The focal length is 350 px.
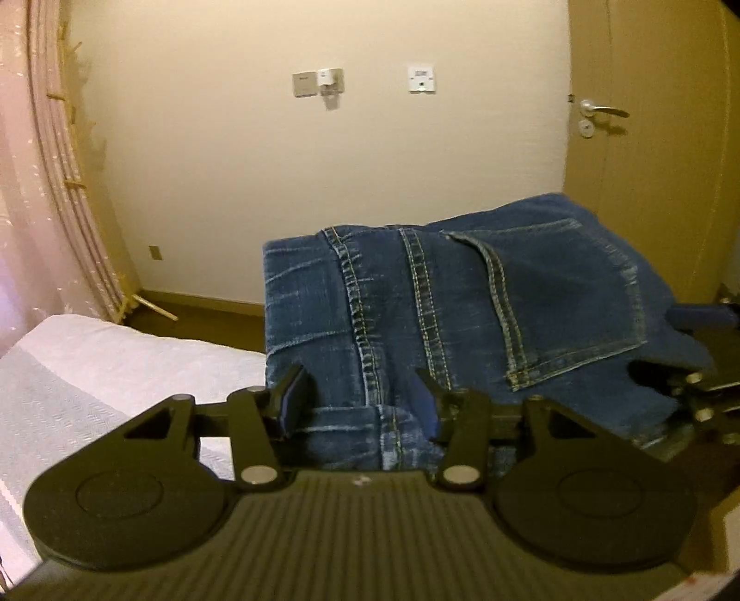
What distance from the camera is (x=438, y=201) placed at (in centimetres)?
126.6

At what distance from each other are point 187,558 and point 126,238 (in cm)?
211.0

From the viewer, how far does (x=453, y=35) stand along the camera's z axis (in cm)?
89.6

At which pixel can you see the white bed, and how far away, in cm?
(116, 361), 58.4 cm

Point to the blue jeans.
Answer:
(463, 315)

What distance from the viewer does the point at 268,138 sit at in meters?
1.221

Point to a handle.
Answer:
(607,110)

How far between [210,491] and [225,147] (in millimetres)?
1502

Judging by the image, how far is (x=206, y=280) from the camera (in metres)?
1.666

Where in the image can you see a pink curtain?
(28,185)

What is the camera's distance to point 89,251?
4.223 ft

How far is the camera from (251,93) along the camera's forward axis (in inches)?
43.92

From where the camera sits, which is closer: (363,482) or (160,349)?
(363,482)

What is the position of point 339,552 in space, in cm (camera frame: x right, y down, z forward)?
(-0.5, 3.9, 4.4)

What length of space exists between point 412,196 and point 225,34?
3.402 ft

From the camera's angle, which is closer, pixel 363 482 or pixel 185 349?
pixel 363 482

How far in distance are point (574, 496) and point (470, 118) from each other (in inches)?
50.22

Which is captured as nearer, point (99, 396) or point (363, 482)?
point (363, 482)

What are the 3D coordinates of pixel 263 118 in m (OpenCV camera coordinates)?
(-0.416, -0.735, 1.173)

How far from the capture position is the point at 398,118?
1.113 m

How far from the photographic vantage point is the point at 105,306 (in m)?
1.446
